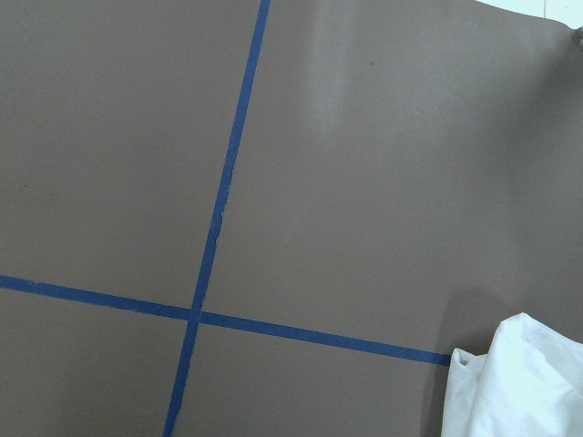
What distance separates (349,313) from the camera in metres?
0.39

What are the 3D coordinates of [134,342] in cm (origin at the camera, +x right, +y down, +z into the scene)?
(-13.0, 10.1, 35.0)

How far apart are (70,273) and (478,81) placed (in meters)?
0.45

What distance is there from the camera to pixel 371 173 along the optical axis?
16.43 inches

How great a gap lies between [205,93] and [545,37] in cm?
39.6

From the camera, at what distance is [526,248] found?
0.43 m

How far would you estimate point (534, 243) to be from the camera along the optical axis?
1.417 ft

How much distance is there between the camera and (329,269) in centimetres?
39.0

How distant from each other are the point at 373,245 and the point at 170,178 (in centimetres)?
19.7

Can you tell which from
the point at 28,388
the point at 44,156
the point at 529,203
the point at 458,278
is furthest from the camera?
the point at 529,203

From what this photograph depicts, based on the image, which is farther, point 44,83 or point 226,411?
point 44,83

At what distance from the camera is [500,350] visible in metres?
0.39

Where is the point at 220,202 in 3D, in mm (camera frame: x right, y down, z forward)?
(-65, -17, 387)

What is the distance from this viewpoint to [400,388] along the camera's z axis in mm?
379

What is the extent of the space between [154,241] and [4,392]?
6.34 inches

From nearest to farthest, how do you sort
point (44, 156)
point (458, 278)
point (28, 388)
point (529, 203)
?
point (28, 388)
point (44, 156)
point (458, 278)
point (529, 203)

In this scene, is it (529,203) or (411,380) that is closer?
(411,380)

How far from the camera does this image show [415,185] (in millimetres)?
423

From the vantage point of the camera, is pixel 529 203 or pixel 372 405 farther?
pixel 529 203

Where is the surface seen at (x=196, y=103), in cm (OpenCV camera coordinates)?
(-9.1, -11.2, 40.2)

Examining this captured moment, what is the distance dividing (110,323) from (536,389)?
1.277ft

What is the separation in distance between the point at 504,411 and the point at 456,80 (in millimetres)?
333

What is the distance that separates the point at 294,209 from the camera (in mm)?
397
